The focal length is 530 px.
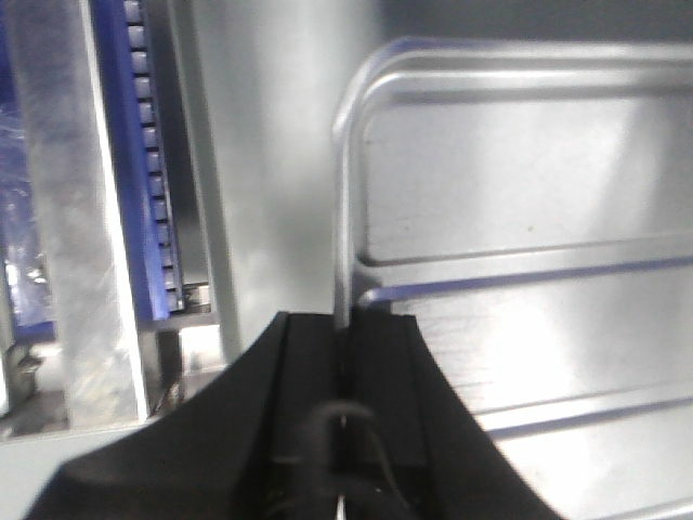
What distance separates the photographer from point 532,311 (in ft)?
0.490

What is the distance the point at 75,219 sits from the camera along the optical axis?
0.216 meters

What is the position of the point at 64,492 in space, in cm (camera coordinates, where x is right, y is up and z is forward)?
(-2.6, -2.5, 5.3)

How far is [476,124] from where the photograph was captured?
0.135m

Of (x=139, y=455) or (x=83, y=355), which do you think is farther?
(x=83, y=355)

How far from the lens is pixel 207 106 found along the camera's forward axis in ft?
0.786

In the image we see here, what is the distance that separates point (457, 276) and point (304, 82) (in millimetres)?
137

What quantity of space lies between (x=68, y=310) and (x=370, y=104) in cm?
16.1

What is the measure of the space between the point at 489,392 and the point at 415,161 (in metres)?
0.070

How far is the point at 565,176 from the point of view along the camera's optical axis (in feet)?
0.475

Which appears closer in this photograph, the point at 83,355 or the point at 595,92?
the point at 595,92

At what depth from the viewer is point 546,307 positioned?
0.150 metres

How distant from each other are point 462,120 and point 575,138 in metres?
0.035

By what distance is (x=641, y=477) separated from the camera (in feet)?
0.554

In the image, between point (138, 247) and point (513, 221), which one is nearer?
point (513, 221)

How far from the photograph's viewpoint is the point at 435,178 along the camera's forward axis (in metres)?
0.133

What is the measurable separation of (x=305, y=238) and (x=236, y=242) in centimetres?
3.2

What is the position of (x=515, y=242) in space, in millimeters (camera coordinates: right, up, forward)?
(49, -2, 144)

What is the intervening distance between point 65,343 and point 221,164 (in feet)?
0.325

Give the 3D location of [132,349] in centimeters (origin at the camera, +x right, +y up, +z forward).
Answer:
(-8.4, -4.7, 22.3)

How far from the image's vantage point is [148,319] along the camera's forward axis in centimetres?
23.3

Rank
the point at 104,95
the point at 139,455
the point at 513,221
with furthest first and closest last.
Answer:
1. the point at 104,95
2. the point at 513,221
3. the point at 139,455

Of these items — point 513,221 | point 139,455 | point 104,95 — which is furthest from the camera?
point 104,95
